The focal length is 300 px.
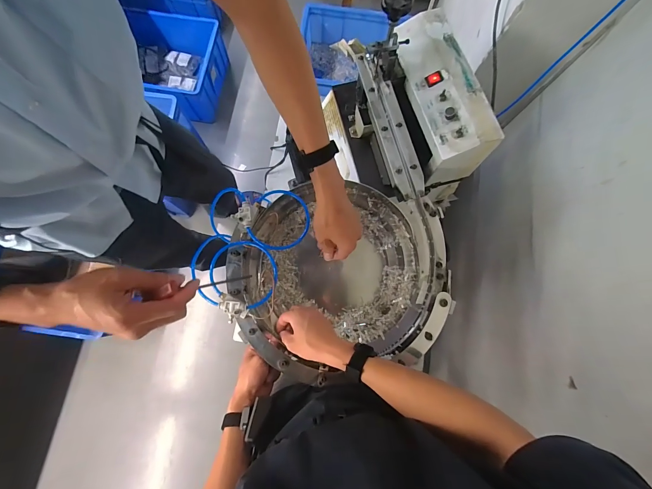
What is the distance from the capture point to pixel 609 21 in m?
0.640

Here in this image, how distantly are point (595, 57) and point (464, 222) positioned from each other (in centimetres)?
58.3

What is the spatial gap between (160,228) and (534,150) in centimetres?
97.0

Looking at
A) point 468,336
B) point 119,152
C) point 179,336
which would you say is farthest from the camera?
point 179,336

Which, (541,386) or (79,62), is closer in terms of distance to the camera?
(79,62)

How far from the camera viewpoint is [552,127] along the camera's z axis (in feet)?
2.525

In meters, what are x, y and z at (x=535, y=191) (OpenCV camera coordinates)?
(0.544, -0.138, 0.799)

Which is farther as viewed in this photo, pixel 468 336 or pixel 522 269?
pixel 468 336

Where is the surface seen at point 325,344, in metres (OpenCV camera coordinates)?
(-0.001, 0.157, 0.472)

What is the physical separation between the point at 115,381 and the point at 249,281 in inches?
43.67

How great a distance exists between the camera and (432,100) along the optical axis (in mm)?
622

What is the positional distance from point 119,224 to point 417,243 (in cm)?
57.3

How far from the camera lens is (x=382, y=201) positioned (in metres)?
0.622

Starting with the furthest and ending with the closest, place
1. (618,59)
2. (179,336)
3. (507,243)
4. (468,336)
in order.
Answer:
1. (179,336)
2. (468,336)
3. (507,243)
4. (618,59)

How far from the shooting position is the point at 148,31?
1.378 m

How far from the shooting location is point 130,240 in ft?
1.999

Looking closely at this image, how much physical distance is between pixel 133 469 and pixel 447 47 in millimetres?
1791

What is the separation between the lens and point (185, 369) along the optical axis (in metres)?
1.302

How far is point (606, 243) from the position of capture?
1.927 feet

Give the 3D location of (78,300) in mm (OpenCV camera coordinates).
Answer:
(-256, 58, 304)

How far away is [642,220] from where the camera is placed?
21.01 inches

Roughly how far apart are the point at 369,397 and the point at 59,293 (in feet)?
1.390

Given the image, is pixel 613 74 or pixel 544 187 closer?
pixel 613 74
